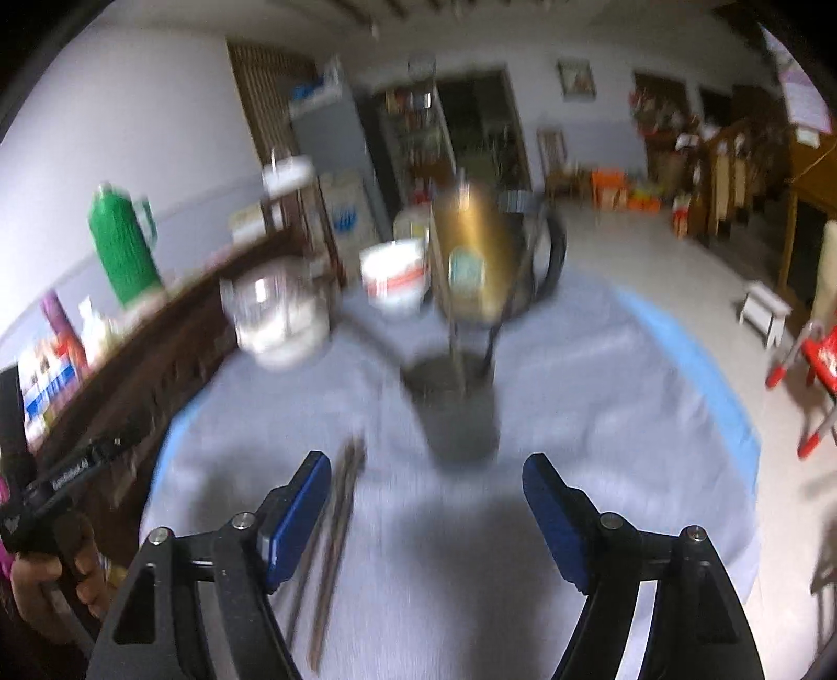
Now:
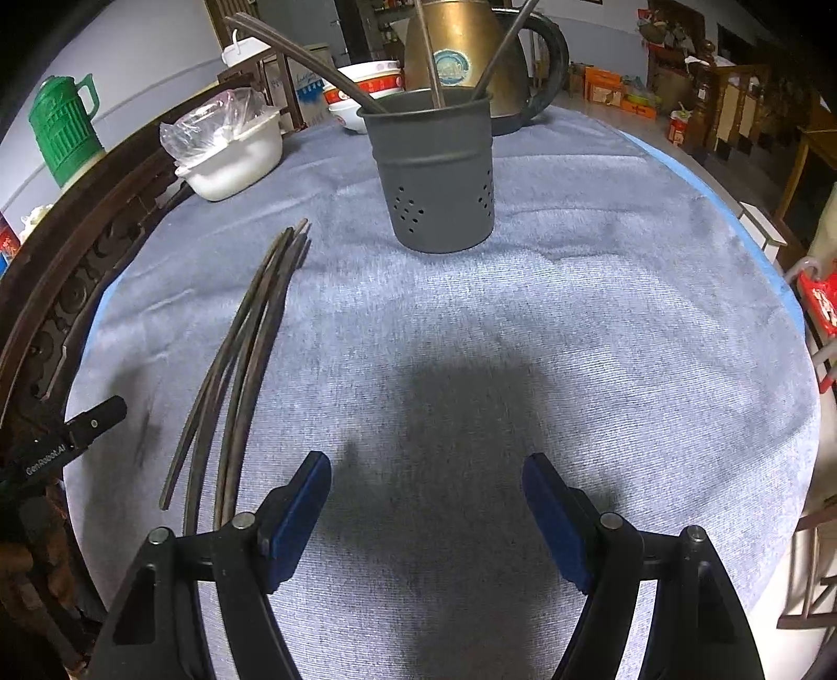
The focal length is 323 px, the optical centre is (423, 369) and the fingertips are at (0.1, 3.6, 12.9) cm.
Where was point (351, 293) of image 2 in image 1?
[401, 502]
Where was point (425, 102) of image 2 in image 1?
[445, 364]
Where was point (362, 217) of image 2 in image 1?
[404, 426]
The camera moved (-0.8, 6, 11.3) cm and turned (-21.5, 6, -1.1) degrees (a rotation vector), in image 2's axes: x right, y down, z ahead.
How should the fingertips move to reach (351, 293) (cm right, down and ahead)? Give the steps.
Same point in image 1: (401, 502)
Lens distortion: too large to triangulate
Estimated depth ≈ 19.8 cm
Right of the camera ≈ -4.6 cm
Down from the camera ≈ -4.8 cm
From the fingertips = (right, down, depth) - fingertips = (-4.6, -4.8, 19.8) - (0.1, 3.6, 12.9) = (-4.7, -8.4, 6.9) cm
Between the fingers? no
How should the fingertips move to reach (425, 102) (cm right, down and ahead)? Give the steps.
Same point in image 1: (445, 364)
Lens distortion: too large to triangulate
Estimated depth ≈ 16.5 cm
Right of the camera ≈ 0.1 cm
Down from the camera ≈ -18.3 cm
From the fingertips = (right, down, depth) - fingertips = (0.1, -18.3, 16.5) - (0.1, 3.6, 12.9) = (0.0, -21.9, 3.6) cm
Between the fingers? no
